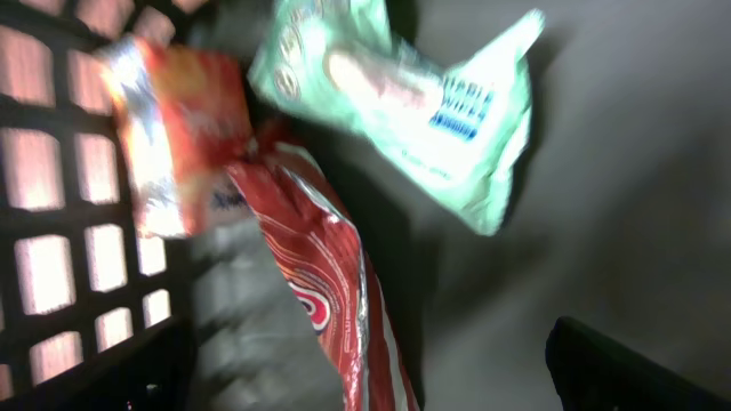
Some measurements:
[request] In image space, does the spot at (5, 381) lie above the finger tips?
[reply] no
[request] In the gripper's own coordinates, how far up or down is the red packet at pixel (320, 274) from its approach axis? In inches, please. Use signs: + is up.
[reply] -0.9
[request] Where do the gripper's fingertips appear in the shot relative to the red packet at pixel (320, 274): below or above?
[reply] below
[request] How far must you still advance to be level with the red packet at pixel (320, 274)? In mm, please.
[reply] 58
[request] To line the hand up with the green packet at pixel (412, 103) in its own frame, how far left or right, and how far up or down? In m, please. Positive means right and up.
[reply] 0.017, 0.046
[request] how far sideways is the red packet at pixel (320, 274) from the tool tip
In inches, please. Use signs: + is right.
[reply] -0.8
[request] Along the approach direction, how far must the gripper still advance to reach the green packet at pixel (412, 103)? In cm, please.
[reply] 6.8
